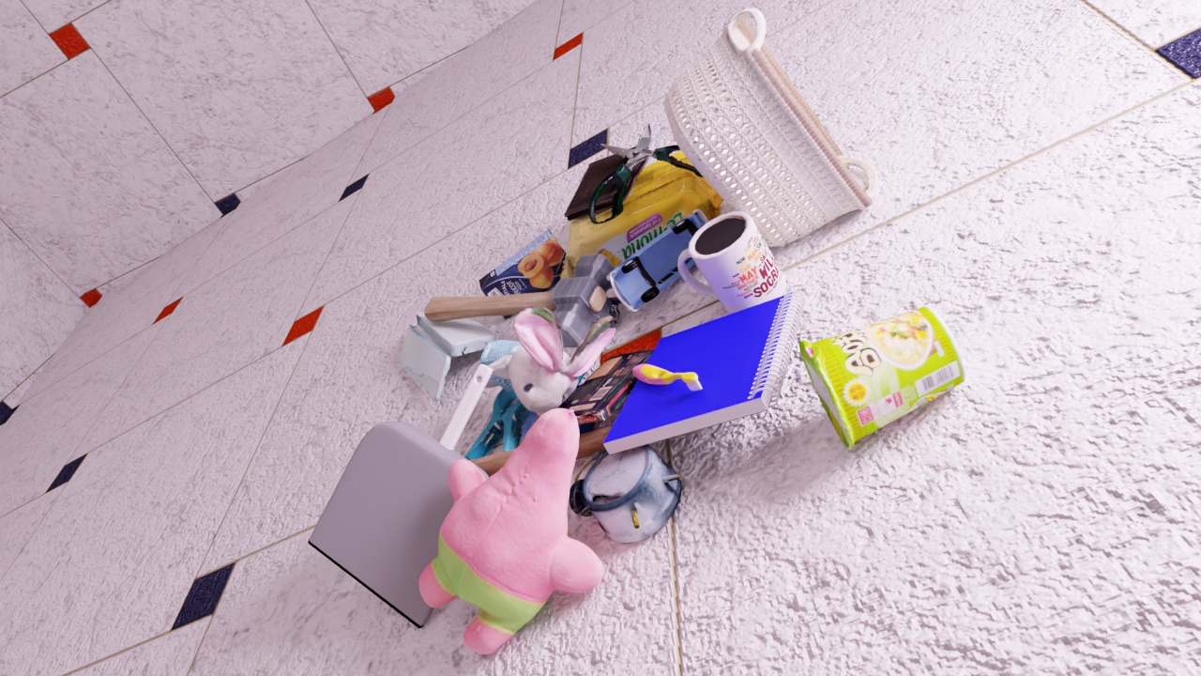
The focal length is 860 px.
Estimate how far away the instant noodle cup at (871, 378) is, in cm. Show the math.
Edges: (819, 398), (948, 333)
True size ≈ 12.0 cm
Size in the image = √((948 − 819)² + (398 − 333)²) = 144 px
Depth = focal length × true size / size in the image = 860 × 12.0 / 144 = 71.7 cm
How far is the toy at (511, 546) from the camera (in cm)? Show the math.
Edges: (567, 409), (477, 653)
True size ≈ 23.8 cm
Size in the image = √((567 − 477)² + (653 − 409)²) = 260 px
Depth = focal length × true size / size in the image = 860 × 23.8 / 260 = 78.7 cm
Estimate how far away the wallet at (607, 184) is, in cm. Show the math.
Edges: (619, 155), (588, 218)
True size ≈ 9.6 cm
Size in the image = √((619 − 588)² + (218 − 155)²) = 70 px
Depth = focal length × true size / size in the image = 860 × 9.6 / 70 = 117.9 cm
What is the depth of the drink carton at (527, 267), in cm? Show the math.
Edges: (485, 295), (558, 242)
True size ≈ 13.0 cm
Size in the image = √((558 − 485)² + (295 − 242)²) = 90 px
Depth = focal length × true size / size in the image = 860 × 13.0 / 90 = 124.2 cm
